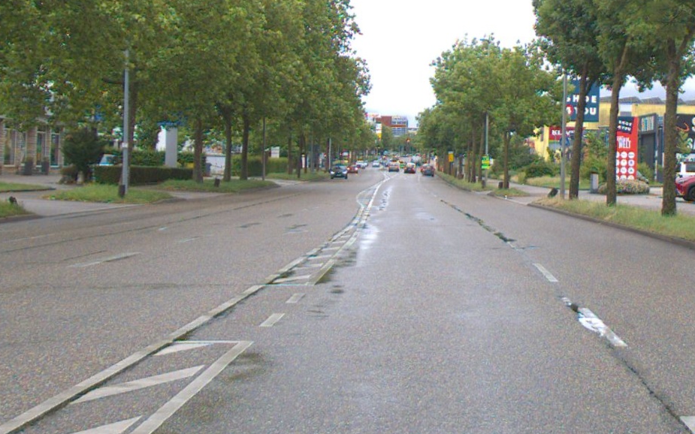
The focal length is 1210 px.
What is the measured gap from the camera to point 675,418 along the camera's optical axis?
7.22 m

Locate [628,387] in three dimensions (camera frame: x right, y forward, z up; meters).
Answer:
(1.94, 8.27, -1.12)

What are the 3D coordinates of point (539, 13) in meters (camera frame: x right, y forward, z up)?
(7.20, 44.97, 7.28)

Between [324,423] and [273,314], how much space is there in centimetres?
511

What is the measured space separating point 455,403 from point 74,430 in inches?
90.9

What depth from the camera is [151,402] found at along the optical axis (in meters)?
7.96

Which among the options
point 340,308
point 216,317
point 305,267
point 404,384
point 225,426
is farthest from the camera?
point 305,267

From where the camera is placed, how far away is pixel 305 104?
7499cm

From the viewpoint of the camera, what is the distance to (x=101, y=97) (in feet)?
183

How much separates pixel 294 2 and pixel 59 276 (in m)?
50.9

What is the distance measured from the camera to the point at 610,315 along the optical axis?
12471mm

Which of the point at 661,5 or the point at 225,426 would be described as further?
the point at 661,5

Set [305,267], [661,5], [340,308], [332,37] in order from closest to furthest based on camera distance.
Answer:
[340,308]
[305,267]
[661,5]
[332,37]

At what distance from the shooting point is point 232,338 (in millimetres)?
10712

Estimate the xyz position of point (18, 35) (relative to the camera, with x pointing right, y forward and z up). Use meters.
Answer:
(-9.84, 37.78, 5.24)

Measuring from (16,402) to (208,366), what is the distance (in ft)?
5.37

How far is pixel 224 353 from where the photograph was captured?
9.92 metres

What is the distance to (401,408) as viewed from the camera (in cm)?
761

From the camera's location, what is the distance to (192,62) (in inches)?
1969

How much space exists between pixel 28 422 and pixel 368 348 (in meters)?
3.35

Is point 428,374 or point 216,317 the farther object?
point 216,317

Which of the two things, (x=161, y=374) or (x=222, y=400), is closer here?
(x=222, y=400)

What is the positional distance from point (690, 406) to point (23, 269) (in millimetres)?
12238
